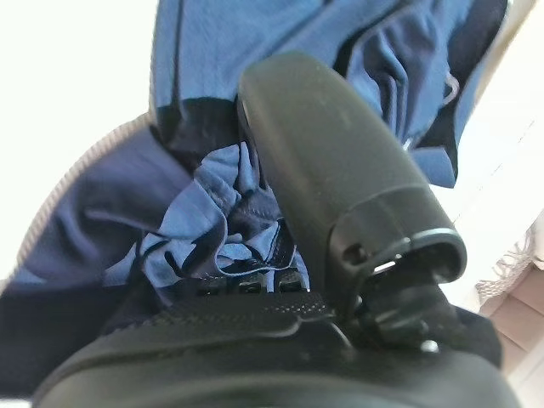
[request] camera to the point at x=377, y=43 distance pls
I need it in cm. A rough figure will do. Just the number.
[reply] 15
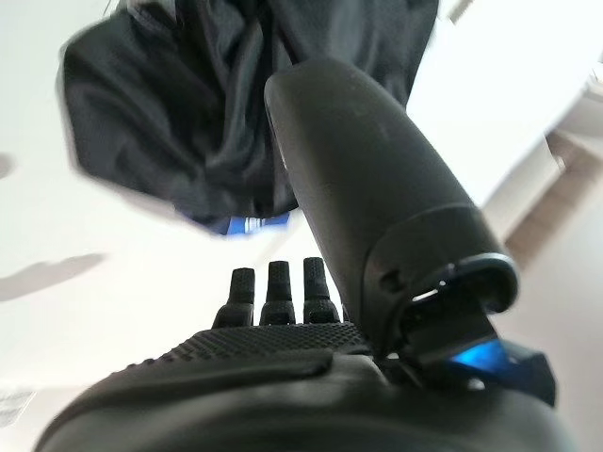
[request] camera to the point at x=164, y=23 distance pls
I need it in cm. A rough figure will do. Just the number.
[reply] 23
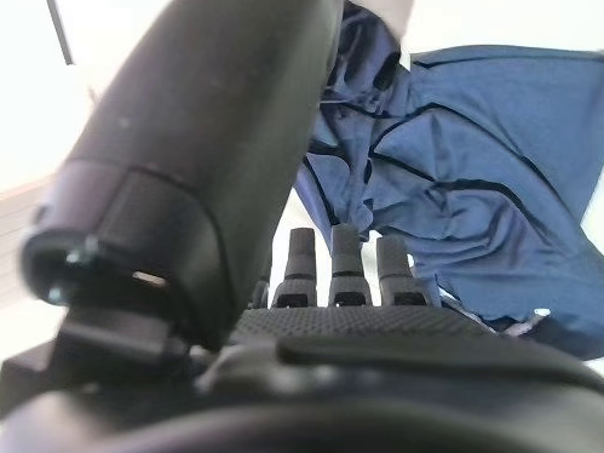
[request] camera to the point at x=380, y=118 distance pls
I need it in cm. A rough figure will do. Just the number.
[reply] 35
